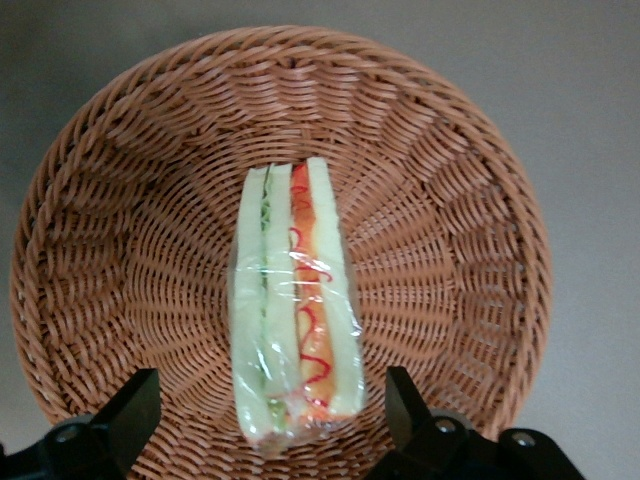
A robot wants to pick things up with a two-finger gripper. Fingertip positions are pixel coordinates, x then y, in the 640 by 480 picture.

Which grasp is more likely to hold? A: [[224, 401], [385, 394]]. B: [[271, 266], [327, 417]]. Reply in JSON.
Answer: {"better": "A", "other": "slips"}

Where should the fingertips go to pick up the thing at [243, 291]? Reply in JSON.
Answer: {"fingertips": [[221, 368], [381, 319]]}

